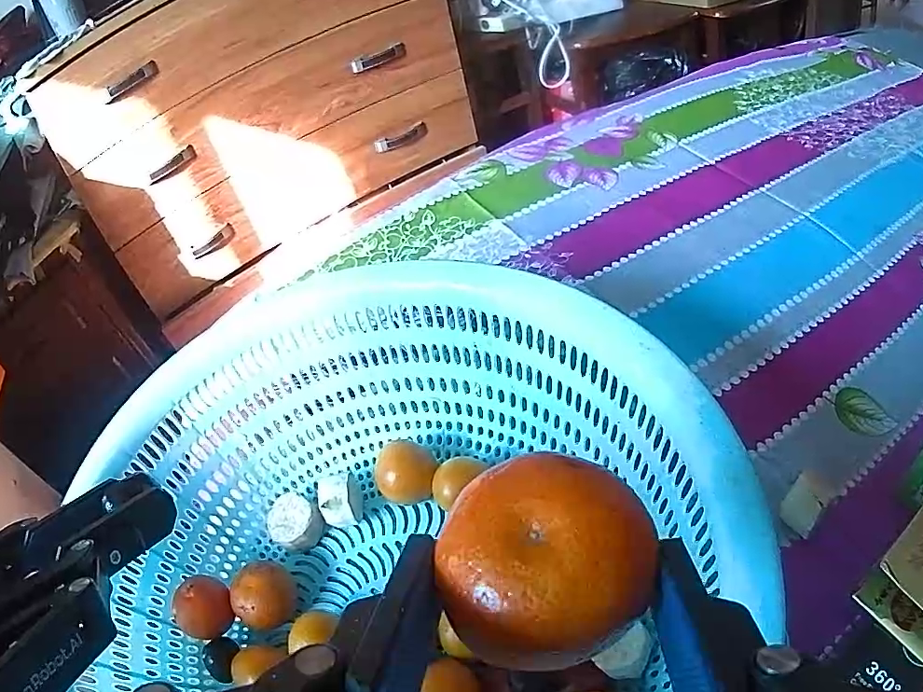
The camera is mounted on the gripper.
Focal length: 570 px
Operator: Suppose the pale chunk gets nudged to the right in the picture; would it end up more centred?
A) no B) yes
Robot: A
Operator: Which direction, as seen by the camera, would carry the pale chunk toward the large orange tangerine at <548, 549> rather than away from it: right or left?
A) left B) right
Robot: A
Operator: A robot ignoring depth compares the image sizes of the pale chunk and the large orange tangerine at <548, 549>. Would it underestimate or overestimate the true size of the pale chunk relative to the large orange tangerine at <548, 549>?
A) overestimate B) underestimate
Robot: B
